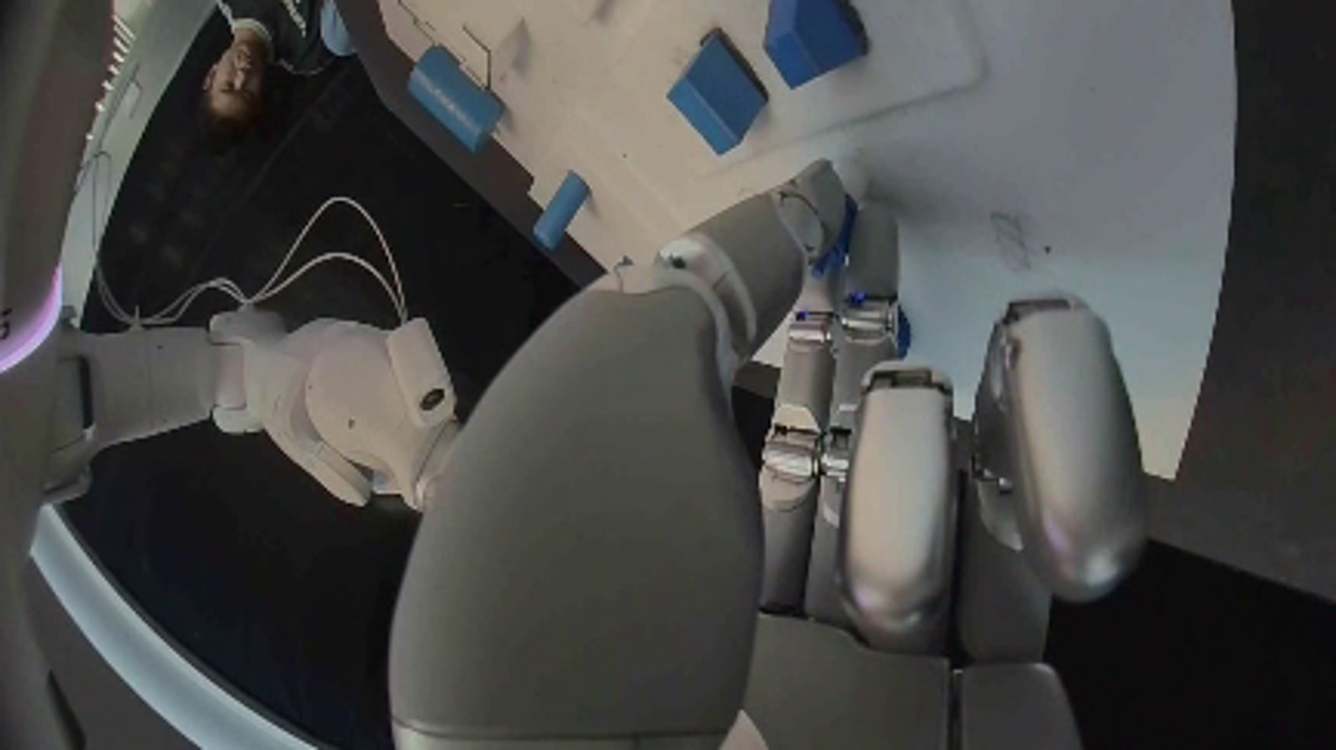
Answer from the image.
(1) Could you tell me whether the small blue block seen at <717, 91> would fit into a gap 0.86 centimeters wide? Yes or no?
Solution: No
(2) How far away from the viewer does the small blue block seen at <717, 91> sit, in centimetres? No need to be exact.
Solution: 10
